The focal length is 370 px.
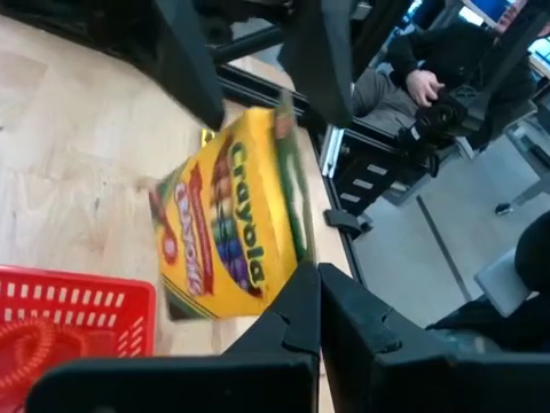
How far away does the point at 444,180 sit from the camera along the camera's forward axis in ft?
9.797

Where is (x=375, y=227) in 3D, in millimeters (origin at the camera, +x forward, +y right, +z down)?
(2051, 558, 119)

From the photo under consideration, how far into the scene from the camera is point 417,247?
7.037 feet

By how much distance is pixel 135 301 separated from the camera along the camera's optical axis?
0.254 meters

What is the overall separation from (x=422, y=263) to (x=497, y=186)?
2031 mm

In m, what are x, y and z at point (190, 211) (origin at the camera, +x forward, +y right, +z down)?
(0.156, -0.035, 0.002)

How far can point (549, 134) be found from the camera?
347.4cm

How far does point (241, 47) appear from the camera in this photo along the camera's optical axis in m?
0.515

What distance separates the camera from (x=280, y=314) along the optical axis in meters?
0.071

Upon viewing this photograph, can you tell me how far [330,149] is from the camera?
0.573m

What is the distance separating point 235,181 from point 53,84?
0.381 m

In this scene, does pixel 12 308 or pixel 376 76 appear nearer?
pixel 12 308

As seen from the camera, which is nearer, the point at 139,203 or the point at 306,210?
the point at 306,210

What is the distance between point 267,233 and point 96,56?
0.467 metres

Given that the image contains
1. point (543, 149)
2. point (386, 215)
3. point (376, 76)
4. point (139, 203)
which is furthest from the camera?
point (543, 149)

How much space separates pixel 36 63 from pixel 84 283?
1.017ft

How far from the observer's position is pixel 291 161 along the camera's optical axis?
120mm
